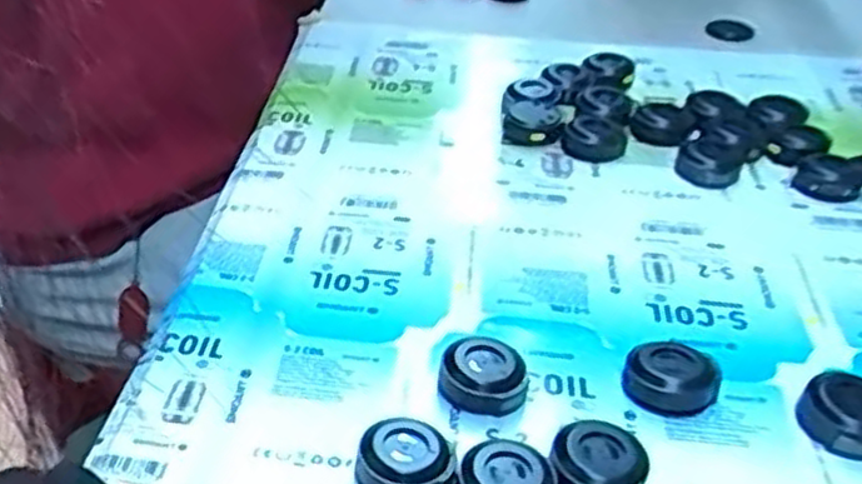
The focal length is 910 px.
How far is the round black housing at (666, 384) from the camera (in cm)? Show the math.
Edges: (621, 378), (722, 378)
Physical size ≈ 3.6 cm
Size in the image = 722 − 621 = 101 px
Distance from the camera = focal length × physical size ÷ size in the image = 910 × 3.6 ÷ 101 = 32.4 cm
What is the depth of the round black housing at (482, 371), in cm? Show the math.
Edges: (437, 381), (528, 381)
Physical size ≈ 3.2 cm
Size in the image = 528 − 437 = 91 px
Distance from the camera = focal length × physical size ÷ size in the image = 910 × 3.2 ÷ 91 = 32.0 cm
